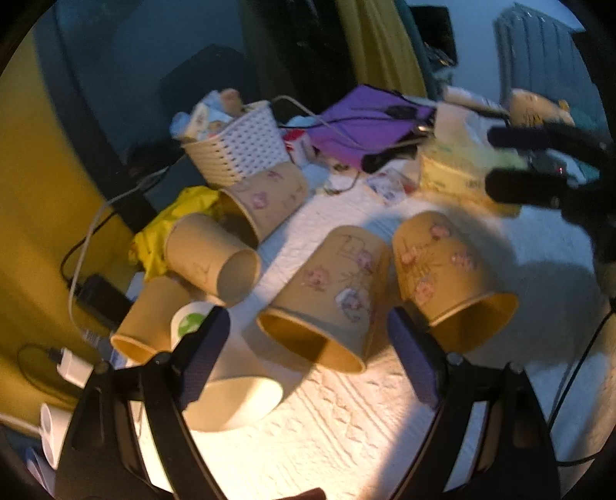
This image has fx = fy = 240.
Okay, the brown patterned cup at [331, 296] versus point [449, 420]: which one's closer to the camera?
point [449, 420]
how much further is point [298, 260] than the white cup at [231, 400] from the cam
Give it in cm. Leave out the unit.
9.3
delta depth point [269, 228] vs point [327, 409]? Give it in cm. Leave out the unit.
9.9
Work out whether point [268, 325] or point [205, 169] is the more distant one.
point [205, 169]
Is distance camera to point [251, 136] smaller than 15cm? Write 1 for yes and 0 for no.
0
